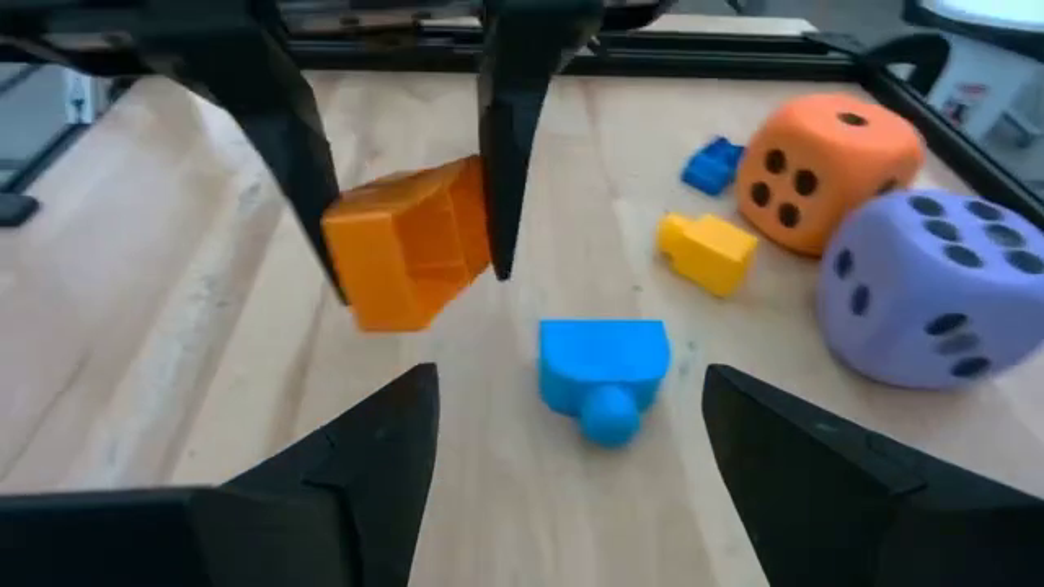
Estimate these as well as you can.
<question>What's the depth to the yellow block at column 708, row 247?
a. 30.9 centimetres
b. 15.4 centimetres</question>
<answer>a. 30.9 centimetres</answer>
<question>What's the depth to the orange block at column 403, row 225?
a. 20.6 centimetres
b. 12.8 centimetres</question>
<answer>b. 12.8 centimetres</answer>
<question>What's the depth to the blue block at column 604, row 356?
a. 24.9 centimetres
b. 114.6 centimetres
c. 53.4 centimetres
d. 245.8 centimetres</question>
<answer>a. 24.9 centimetres</answer>
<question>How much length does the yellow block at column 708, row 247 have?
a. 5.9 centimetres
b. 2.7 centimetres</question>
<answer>a. 5.9 centimetres</answer>
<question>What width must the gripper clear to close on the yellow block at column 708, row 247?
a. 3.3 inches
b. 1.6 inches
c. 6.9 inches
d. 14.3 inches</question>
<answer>b. 1.6 inches</answer>
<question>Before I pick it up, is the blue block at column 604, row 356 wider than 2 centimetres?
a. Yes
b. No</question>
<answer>a. Yes</answer>
